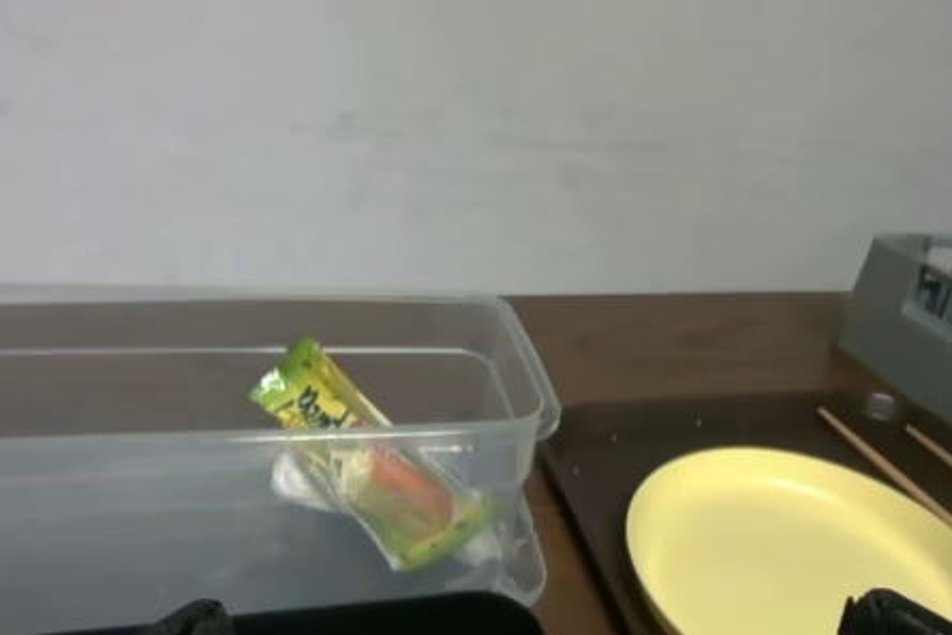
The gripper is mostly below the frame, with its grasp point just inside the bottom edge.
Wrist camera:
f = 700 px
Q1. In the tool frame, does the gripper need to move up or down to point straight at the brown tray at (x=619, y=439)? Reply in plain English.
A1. In the gripper's frame, the vertical direction toward the brown tray at (x=619, y=439) is down.

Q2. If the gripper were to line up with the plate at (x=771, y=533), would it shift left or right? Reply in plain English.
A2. In the photo, the plate at (x=771, y=533) is found to the right of the gripper.

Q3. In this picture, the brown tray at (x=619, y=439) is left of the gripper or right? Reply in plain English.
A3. Relative to the gripper, the brown tray at (x=619, y=439) is on the right.

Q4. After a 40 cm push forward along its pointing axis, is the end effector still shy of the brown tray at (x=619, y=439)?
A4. No.

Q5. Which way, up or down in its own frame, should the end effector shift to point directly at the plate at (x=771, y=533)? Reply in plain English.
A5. In the end effector's frame, pointing straight at the plate at (x=771, y=533) requires the gripper to move down.

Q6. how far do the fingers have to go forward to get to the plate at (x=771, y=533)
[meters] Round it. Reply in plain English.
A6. In the gripper's forward direction, the gap from the tips to the plate at (x=771, y=533) measures 0.23 m.

